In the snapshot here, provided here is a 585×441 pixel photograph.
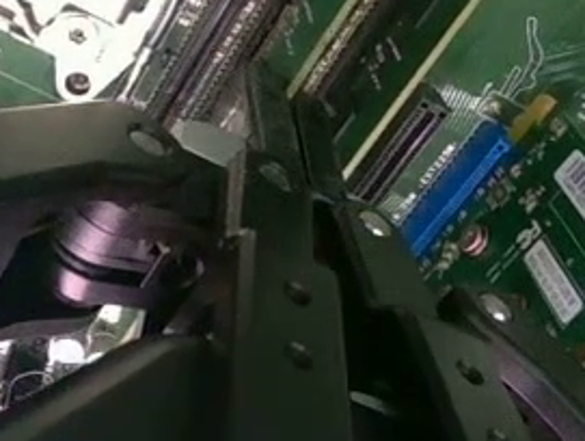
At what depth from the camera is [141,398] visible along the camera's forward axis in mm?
81

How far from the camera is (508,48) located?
0.615 ft

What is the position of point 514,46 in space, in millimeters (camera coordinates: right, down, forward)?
(48, -38, 187)

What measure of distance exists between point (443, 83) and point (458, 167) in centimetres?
2.0

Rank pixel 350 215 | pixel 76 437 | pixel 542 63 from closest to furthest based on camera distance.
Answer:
pixel 76 437, pixel 350 215, pixel 542 63

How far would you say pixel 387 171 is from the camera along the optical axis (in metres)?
0.192

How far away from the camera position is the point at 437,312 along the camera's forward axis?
0.417 ft

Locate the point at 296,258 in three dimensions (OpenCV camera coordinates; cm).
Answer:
(0.0, 0.5, 10.6)

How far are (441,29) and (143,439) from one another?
0.333 ft

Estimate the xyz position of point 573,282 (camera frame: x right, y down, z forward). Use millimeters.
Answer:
(49, 11, 157)

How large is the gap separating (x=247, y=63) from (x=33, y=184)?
82mm

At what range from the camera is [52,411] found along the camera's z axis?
0.075 meters

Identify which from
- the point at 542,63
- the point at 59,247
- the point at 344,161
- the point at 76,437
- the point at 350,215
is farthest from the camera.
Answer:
the point at 542,63

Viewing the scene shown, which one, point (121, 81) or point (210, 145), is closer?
point (210, 145)

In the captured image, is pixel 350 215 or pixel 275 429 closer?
pixel 275 429

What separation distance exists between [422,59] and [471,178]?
46 millimetres

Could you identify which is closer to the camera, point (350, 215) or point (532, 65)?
point (350, 215)

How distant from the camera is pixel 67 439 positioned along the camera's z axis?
0.073m

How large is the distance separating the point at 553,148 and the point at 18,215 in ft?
0.380

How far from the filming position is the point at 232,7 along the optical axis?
0.175m

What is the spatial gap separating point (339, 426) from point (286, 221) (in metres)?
0.041

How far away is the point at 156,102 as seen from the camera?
0.610ft

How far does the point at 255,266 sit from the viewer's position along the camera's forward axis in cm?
9.9
